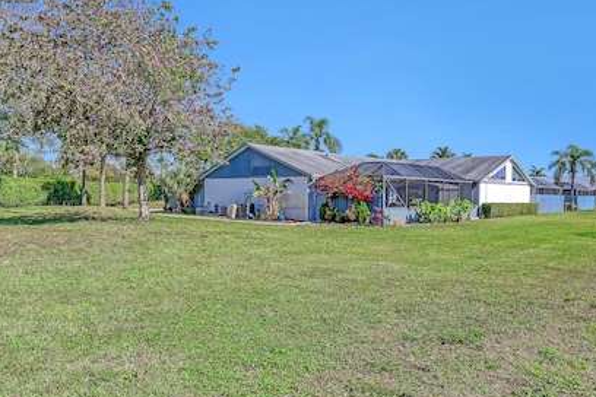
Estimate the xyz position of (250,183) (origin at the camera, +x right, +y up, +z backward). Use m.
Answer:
(-2.55, 0.85, -27.00)

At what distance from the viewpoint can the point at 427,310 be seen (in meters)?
6.39

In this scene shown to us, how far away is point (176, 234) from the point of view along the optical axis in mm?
15074

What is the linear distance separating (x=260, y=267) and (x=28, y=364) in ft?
17.8

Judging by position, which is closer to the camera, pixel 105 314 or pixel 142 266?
pixel 105 314

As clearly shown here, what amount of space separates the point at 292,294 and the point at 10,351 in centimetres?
362

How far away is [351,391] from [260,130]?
1879 inches

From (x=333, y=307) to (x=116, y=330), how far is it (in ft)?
8.83

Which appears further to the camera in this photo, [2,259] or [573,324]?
[2,259]

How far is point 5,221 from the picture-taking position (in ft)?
59.7

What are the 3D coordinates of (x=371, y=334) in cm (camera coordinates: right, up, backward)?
(84, -154, -531)

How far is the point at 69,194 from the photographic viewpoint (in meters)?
37.1

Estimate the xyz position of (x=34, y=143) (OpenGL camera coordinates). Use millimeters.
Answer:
(-10365, 2183, -20120)

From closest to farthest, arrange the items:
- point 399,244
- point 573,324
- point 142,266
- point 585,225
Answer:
1. point 573,324
2. point 142,266
3. point 399,244
4. point 585,225

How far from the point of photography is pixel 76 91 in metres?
15.6

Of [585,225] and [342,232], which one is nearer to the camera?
[342,232]

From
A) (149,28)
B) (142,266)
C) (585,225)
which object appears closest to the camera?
(142,266)

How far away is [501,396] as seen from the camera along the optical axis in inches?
144

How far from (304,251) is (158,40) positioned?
32.0ft

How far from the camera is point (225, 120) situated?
18703 millimetres

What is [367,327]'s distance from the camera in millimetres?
5589

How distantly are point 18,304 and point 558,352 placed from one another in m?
6.73

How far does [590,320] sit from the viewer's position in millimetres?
5765
